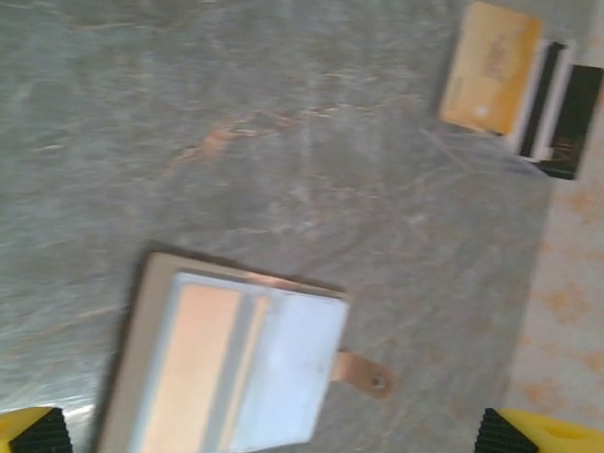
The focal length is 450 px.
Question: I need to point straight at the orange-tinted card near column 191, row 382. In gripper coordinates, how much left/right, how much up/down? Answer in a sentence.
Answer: Aligning the claw with the orange-tinted card near column 191, row 382 in the gripper's own frame takes 3.8 centimeters to the left and 7.4 centimeters down.

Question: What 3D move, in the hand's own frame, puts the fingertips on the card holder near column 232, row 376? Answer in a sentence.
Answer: The fingertips will meet the card holder near column 232, row 376 after a gripper-frame move of 2.1 centimeters to the left, 8.4 centimeters down and 11.6 centimeters forward.

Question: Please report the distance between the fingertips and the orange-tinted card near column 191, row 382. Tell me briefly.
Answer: Around 13.1 centimeters, I'd say.

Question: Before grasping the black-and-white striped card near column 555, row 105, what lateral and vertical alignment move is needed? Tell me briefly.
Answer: Just 21.6 centimeters to the right and 3.0 centimeters up.

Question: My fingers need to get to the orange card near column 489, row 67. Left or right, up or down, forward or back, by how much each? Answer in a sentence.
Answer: It's 15.6 centimeters to the right, 5.7 centimeters up and 28.8 centimeters forward.

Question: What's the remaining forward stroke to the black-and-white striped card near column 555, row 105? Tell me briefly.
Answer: Still 29.7 centimeters.

